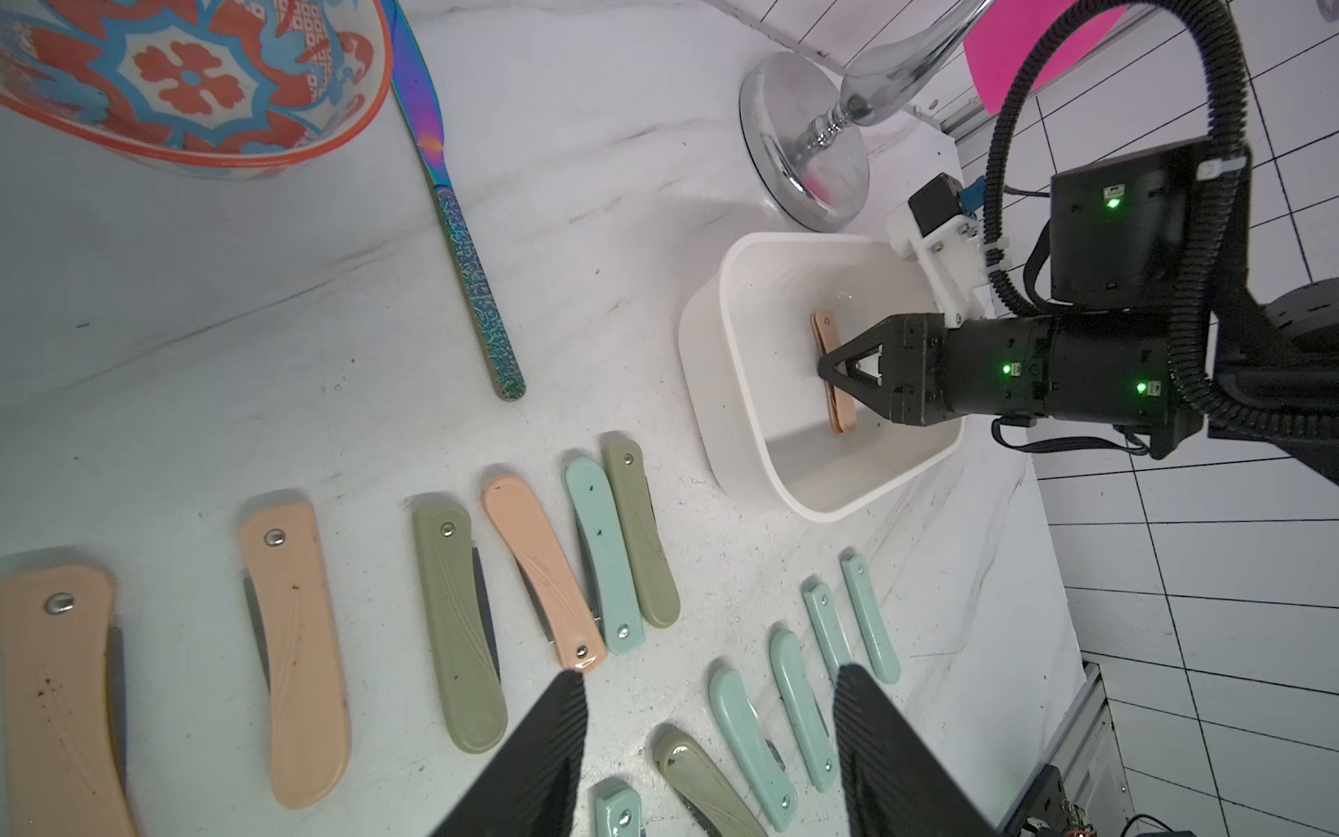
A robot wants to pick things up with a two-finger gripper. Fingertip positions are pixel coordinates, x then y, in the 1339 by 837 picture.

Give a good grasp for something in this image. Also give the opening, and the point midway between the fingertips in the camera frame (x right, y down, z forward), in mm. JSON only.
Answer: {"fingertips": [[513, 601], [661, 528]], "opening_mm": 88, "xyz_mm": [-51, 69, 247]}

